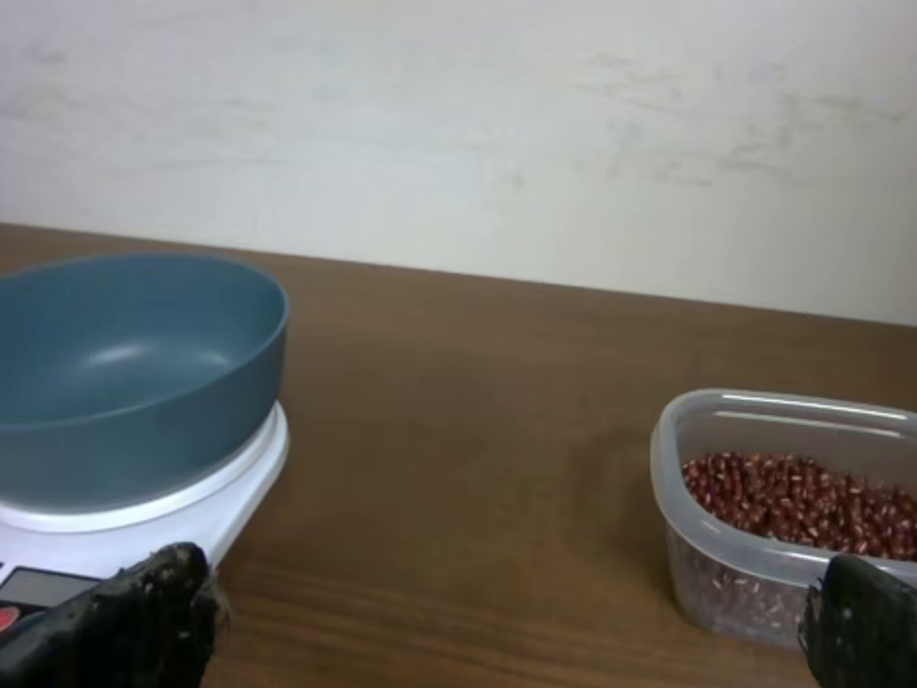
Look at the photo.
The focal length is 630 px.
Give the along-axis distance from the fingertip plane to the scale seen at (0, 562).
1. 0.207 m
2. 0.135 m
2
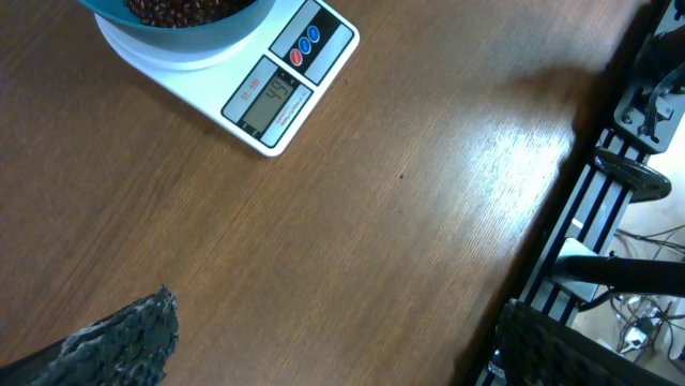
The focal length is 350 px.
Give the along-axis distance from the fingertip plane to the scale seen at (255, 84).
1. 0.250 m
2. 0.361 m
1
